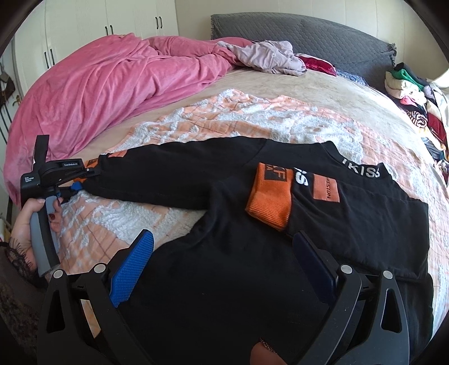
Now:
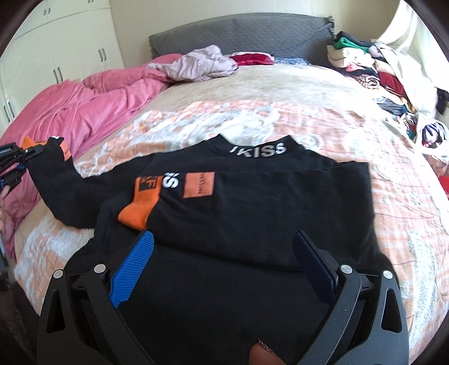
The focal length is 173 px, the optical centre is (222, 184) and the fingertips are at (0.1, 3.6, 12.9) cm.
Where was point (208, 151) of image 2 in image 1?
[324, 156]
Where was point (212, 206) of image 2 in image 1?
[343, 213]
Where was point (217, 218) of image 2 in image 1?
[349, 226]
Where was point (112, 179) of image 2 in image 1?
[210, 153]
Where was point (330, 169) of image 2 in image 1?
[407, 202]
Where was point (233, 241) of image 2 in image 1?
[361, 249]
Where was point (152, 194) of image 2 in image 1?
[284, 187]
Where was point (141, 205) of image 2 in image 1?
[276, 198]
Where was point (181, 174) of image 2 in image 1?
[309, 173]
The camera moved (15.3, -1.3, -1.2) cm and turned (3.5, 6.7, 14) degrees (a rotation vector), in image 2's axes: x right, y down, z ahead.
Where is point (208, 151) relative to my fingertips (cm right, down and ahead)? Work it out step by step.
In image 1: (324, 156)
Lens distortion: too large to triangulate
Depth ≈ 29.1 cm
Right of the camera ≈ -2.5 cm
Down from the camera ≈ -5.5 cm
From the fingertips = (right, down, depth) - fingertips = (-2.5, -5.5, 29.1) - (0.1, 3.6, 12.9) = (-2.6, -9.1, 16.2) cm
Would the fingertips close on that exact spot? no
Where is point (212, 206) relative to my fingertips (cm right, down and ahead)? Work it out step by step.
In image 1: (343, 213)
Lens distortion: too large to triangulate
Depth ≈ 20.8 cm
Right of the camera = (x - centre x) · depth / focal length = (212 - 222) · 20.8 / 173 = -1.2 cm
Down from the camera = (y - centre y) · depth / focal length = (206 - 184) · 20.8 / 173 = 2.6 cm
From the fingertips = (right, down, depth) - fingertips = (-1.2, 2.6, 20.8) - (0.1, 3.6, 12.9) = (-1.3, -1.0, 7.9) cm
Would the fingertips close on that exact spot? no
